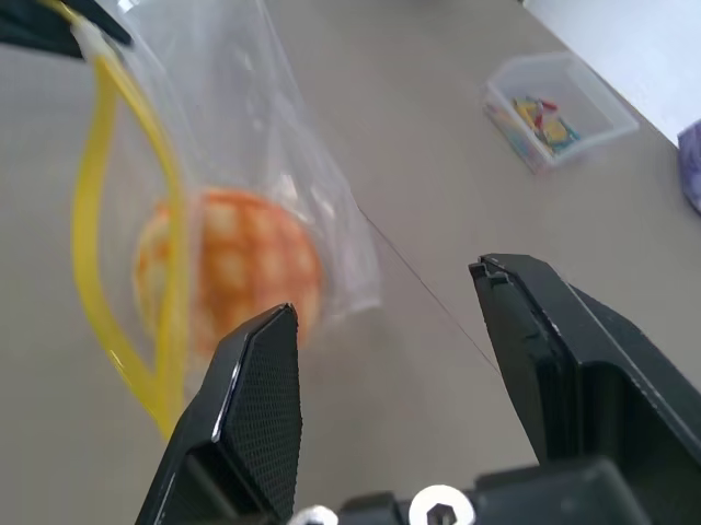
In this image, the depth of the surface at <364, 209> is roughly 0.278 meters.
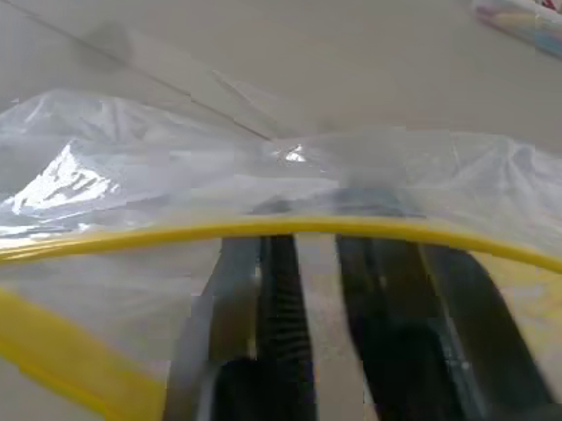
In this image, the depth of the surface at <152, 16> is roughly 0.265 meters.
